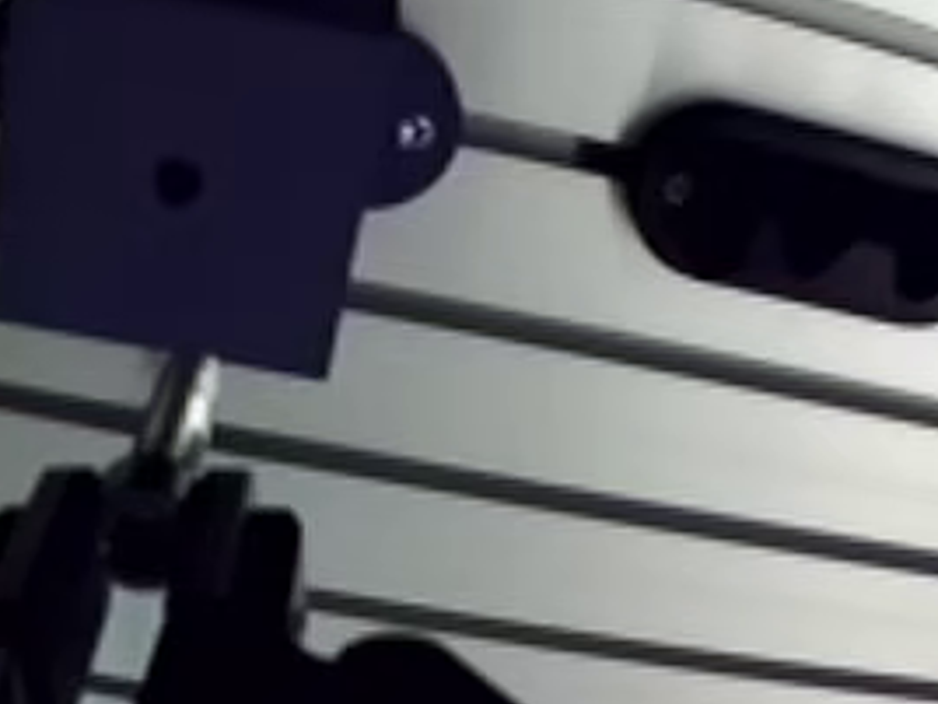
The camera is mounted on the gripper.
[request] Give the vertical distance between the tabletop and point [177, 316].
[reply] Around 7.1 centimeters
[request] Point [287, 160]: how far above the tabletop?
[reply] Around 7.1 centimeters
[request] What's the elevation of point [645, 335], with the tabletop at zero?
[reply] Around 0.0 centimeters
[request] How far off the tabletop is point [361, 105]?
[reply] Around 7.1 centimeters
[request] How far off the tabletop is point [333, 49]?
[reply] Around 7.0 centimeters
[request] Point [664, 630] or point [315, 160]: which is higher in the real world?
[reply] Point [315, 160]
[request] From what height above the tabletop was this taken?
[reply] Around 31.7 centimeters
